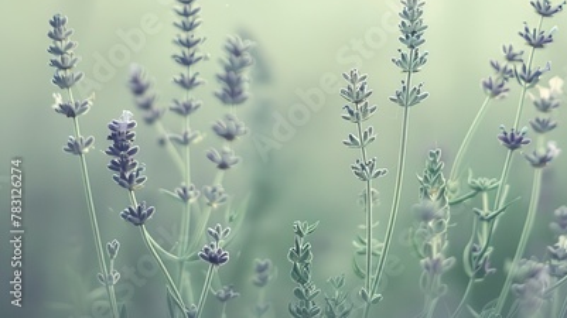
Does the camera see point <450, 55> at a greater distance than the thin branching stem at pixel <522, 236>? Yes
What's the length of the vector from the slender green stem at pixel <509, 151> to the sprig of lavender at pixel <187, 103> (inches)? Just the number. 7.7
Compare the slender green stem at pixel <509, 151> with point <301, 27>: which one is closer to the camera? slender green stem at pixel <509, 151>
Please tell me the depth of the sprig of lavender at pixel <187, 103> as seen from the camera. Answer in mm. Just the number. 732
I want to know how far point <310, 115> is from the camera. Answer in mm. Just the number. 966
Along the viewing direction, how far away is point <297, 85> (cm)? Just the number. 97.4
